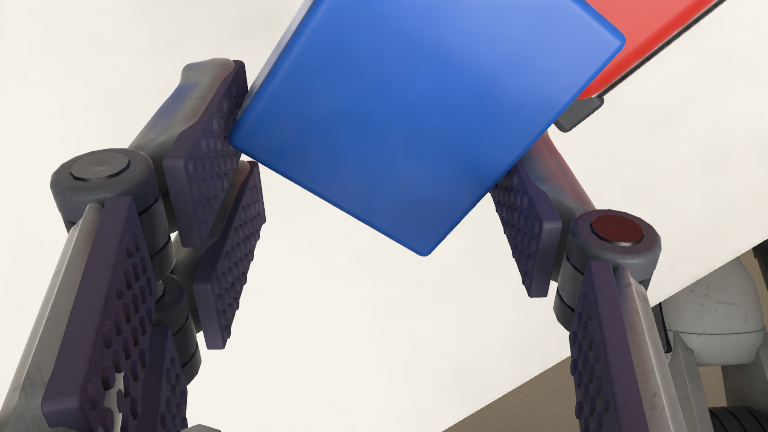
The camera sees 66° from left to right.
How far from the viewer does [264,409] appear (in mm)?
412

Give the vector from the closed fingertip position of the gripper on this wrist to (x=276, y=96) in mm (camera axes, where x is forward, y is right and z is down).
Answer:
(-25, -17, -14)

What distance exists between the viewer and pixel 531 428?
162.9cm

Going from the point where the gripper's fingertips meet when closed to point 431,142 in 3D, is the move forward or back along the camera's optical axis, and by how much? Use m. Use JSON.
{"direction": "back", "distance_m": 0.019}

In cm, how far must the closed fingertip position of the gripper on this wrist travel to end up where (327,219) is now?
19.0

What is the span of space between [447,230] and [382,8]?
0.158 feet

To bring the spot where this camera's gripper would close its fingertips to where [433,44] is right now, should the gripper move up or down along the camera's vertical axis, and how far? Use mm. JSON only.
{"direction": "up", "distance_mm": 22}

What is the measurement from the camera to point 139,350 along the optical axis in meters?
0.079

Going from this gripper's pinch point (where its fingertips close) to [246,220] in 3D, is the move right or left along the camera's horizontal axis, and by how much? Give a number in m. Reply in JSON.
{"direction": "left", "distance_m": 0.029}

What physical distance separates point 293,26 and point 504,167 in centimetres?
4.9

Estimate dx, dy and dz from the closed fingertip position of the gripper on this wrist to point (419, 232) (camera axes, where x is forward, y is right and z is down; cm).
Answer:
(-0.7, 1.0, 1.2)

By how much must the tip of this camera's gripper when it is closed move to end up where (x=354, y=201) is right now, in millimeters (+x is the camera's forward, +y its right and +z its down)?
(-12, -3, 5)

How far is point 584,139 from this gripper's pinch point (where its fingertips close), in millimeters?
195

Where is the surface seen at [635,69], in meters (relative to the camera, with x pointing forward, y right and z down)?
(0.212, 0.091, -0.053)

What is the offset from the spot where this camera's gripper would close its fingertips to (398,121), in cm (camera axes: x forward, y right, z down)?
(-2.1, 0.6, -1.0)

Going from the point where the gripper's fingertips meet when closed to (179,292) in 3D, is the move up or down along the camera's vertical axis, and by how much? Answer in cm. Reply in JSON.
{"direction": "down", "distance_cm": 2.2}

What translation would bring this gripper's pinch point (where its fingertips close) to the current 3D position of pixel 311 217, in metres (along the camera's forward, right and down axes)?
(0.187, -0.037, 0.009)

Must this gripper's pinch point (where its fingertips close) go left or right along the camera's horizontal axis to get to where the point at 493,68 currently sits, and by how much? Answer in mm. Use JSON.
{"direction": "right", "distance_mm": 23}

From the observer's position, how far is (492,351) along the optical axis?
38.1 centimetres

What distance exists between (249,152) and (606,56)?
69 millimetres
